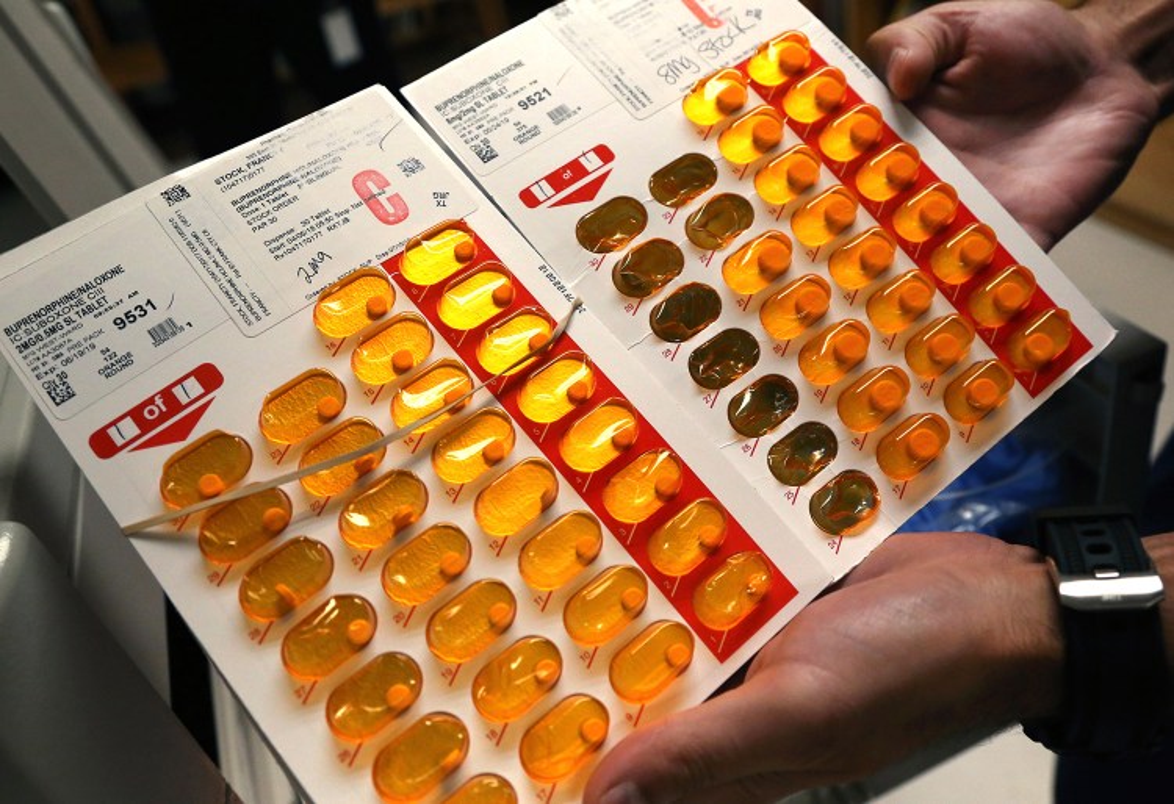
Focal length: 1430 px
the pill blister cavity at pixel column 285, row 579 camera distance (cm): 30
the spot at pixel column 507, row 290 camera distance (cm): 33
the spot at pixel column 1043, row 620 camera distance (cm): 32
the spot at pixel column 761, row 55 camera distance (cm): 37
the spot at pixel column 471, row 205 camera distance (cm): 34
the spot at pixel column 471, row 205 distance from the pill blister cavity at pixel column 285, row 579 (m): 0.10
